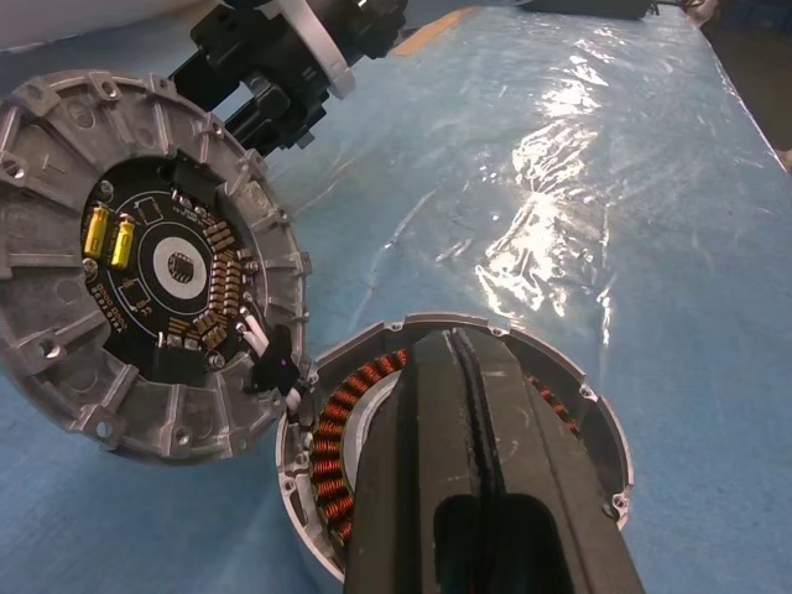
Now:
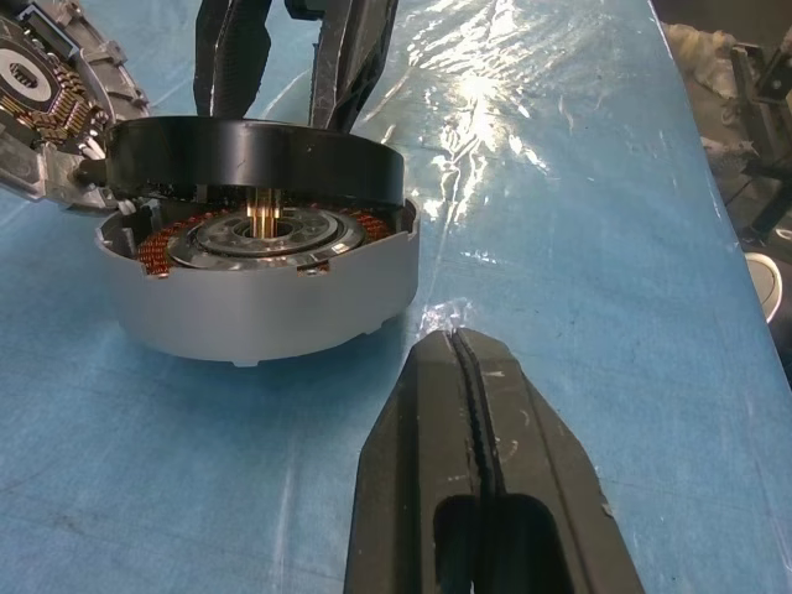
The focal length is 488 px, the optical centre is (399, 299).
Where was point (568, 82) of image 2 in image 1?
[698, 216]
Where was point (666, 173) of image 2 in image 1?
out of view
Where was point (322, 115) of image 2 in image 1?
moved
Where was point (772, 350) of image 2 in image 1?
out of view
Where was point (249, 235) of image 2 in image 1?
hidden
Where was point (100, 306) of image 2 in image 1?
hidden
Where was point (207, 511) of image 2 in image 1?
out of view
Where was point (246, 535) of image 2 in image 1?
out of view
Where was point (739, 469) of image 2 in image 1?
out of view
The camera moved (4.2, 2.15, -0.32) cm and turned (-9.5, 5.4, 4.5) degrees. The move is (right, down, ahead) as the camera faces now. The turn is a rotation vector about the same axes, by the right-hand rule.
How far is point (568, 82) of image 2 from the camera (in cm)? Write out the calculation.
Match in image 1: (698, 216)
Lens distortion: small
With the camera's turn undone = (698, 216) rotated by (9.5, -5.4, -4.5) degrees = (640, 114)
Parallax in x = 640 − 568 = 72 px
Pixels from centre = 640 − 399 = 241 px
Depth = (focal length × move right − pixels from centre × move ahead) ÷ parallax = (488 × 4.2 − 241 × (-0.32)) ÷ 72 = (2049.6 − (-77.12)) ÷ 72 = 2126.72 ÷ 72 = 29.5 cm
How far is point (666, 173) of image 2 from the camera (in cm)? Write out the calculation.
Match in image 1: out of view, so can't triangulate
Depth by eye ≈ 23.5 cm
